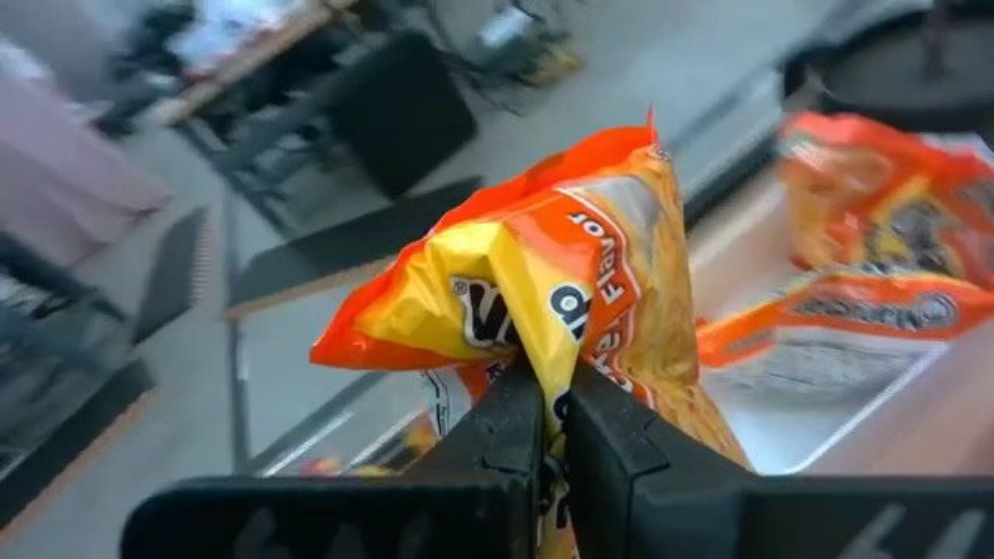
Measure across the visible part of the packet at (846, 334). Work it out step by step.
Real size: about 6.0 cm
Edge pixels: (830, 268), (861, 391)
Size in pixels = sqrt((861 - 830)^2 + (391 - 268)^2) = 127 px
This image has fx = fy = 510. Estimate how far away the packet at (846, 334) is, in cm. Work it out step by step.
Depth = focal length * real size / size in pixels = 510 * 6.0 / 127 = 24.1 cm
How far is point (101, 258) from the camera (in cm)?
411.8
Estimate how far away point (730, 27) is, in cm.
249.2
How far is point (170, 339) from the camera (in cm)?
269.9
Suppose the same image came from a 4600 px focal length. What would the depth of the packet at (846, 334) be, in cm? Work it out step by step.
Depth = focal length * real size / size in pixels = 4600 * 6.0 / 127 = 217.3 cm
